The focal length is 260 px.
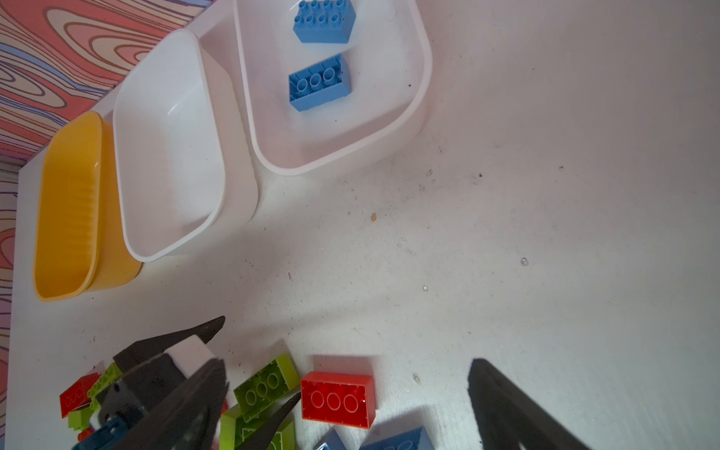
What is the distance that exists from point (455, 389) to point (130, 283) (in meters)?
0.45

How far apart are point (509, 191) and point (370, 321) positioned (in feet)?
0.52

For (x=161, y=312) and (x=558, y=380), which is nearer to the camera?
(x=558, y=380)

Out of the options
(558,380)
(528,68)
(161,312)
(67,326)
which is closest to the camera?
(558,380)

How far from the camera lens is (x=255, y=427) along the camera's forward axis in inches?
9.87

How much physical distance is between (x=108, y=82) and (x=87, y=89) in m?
0.05

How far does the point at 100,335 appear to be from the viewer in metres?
0.39

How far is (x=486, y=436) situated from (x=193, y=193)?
383 mm

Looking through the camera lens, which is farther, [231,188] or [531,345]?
[231,188]

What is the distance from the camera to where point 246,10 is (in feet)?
0.91

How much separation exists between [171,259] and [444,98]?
1.269 feet

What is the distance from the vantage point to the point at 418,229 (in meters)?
0.24

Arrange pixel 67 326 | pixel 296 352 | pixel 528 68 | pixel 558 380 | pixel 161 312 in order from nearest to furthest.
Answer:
1. pixel 558 380
2. pixel 528 68
3. pixel 296 352
4. pixel 161 312
5. pixel 67 326

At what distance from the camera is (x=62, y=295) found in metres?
0.32

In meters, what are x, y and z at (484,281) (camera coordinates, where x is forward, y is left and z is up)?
(0.218, -0.099, -0.043)

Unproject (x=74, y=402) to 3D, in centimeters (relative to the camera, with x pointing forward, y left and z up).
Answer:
(35.5, 41.4, -24.1)

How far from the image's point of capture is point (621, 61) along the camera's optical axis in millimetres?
205

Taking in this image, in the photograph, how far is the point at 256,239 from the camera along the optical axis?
302 millimetres

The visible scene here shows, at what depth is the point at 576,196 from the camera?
0.672 ft

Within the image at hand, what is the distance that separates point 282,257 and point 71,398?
396 mm

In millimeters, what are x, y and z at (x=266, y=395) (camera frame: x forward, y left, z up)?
(251, 92, -155)

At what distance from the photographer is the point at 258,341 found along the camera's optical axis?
0.28m

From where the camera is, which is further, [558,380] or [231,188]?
[231,188]
